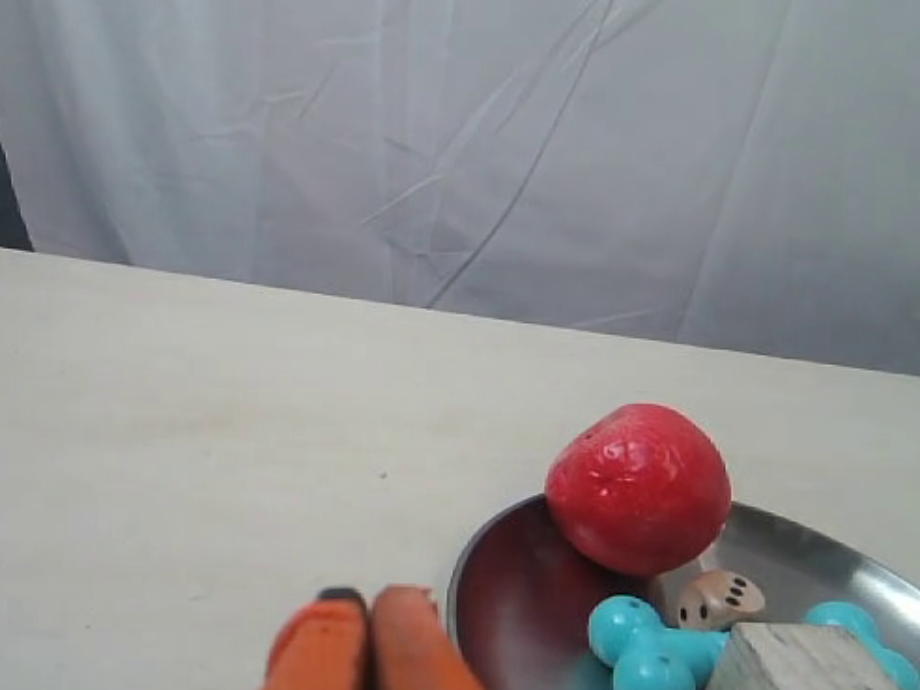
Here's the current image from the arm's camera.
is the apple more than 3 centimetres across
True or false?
True.
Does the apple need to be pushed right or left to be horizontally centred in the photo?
Left.
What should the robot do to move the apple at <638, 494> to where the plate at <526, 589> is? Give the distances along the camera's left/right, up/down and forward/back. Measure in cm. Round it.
Left by 5 centimetres, down by 5 centimetres and forward by 2 centimetres.
